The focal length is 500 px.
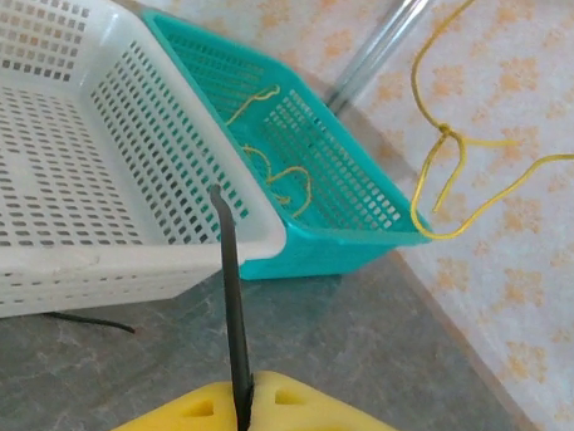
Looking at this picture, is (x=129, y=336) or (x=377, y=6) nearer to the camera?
(x=129, y=336)

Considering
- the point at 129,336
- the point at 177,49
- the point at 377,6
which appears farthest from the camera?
the point at 377,6

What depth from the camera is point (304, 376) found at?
435mm

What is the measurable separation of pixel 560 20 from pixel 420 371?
47.5 centimetres

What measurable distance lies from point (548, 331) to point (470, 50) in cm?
39.5

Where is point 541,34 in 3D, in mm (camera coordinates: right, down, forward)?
(330, -235, 669)

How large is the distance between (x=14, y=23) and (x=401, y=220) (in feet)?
1.50

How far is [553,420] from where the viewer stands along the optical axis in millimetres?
636

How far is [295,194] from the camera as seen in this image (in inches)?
26.33

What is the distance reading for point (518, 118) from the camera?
0.68 m

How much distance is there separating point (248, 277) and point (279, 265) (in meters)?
0.03

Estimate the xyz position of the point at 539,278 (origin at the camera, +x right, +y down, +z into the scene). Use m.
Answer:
(0.321, 0.080, 0.655)

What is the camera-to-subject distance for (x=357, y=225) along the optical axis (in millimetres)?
620

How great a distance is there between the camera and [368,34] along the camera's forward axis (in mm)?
799

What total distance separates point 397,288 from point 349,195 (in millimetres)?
143

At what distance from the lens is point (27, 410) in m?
0.27

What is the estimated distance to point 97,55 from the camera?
507 millimetres

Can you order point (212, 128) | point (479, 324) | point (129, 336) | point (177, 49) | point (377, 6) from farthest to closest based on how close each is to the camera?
point (377, 6)
point (479, 324)
point (177, 49)
point (212, 128)
point (129, 336)

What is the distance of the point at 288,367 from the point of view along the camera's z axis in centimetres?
43.0

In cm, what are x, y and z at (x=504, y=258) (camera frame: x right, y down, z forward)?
(28.9, 5.7, 68.3)

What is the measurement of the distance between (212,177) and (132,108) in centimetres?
13.5

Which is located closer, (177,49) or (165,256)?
(165,256)

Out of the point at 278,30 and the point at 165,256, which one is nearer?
the point at 165,256
